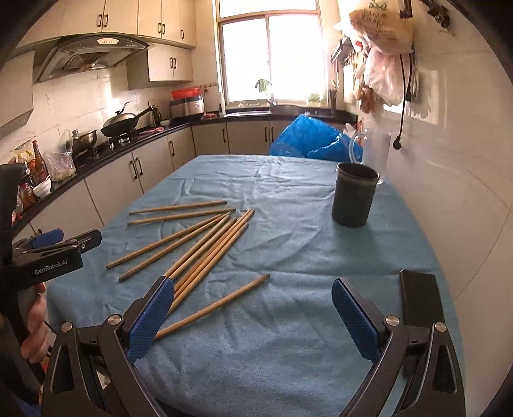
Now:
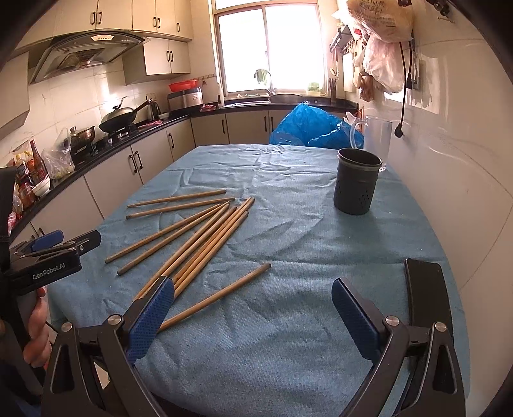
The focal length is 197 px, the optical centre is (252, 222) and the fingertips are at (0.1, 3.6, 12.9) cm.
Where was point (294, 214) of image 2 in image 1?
[293, 226]
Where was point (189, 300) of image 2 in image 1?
[190, 307]
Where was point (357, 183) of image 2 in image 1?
[354, 197]
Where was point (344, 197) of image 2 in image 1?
[342, 210]
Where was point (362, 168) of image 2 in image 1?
[360, 182]
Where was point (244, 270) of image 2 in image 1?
[244, 280]
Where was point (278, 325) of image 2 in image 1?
[277, 333]
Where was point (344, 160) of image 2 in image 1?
[342, 174]
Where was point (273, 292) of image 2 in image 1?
[271, 301]
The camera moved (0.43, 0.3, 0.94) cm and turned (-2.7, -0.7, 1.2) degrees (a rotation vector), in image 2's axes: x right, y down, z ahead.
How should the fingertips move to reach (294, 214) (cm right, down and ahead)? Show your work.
In image 1: (293, 226)
Lens distortion: small
Without the rotation = (293, 226) rotated by (2.7, 0.7, -1.2) degrees = (296, 216)
Disparity in x = 296 - 294 = 2 px, too small to triangulate
Depth by eye ≈ 33.3 cm
Right of the camera = (x - centre x) * depth / focal length = (294 - 252) * 33.3 / 197 = 7.1 cm
Down from the camera = (y - centre y) * depth / focal length = (214 - 222) * 33.3 / 197 = -1.4 cm
From the fingertips = (right, down, depth) - fingertips = (7.1, -1.4, 33.3) - (0.1, 3.6, 12.9) = (7.0, -5.0, 20.4) cm
Between the fingers? no
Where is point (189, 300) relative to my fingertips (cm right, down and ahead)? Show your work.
In image 1: (190, 307)
Lens distortion: too large to triangulate
Depth by eye ≈ 21.3 cm
Right of the camera ≈ -7.6 cm
Down from the camera ≈ 9.2 cm
From the fingertips = (right, down, depth) - fingertips = (-7.6, 9.2, 21.3) - (0.1, 3.6, 12.9) = (-7.7, 5.6, 8.4) cm
Between the fingers? no
